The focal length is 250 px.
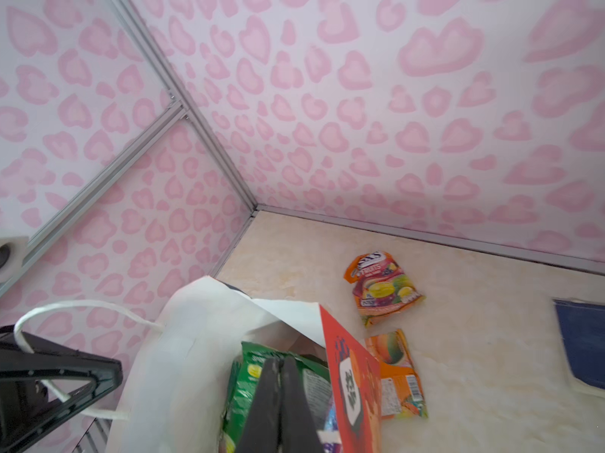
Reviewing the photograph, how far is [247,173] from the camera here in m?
0.837

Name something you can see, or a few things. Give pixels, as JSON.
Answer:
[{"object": "dark blue book", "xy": [603, 344]}]

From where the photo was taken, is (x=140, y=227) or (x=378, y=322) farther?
(x=140, y=227)

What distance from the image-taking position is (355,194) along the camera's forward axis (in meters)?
0.672

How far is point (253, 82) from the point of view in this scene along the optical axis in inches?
21.88

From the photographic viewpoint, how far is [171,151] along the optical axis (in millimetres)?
687

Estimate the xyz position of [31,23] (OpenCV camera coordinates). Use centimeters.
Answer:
(-51.2, -36.0, 42.7)

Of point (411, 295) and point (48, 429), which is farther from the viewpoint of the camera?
point (411, 295)

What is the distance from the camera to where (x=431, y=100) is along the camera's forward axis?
1.413ft

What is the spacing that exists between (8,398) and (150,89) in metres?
0.675

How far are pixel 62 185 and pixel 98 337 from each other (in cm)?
36.9

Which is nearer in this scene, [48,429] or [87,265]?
[48,429]

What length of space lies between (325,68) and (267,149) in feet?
0.919

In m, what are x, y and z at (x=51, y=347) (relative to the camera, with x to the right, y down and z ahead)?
(-0.174, 0.079, 0.158)

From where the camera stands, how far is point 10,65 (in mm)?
413

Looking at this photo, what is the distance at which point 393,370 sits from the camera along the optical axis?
461 millimetres

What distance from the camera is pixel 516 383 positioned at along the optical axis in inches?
16.82

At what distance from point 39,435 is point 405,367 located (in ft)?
1.570
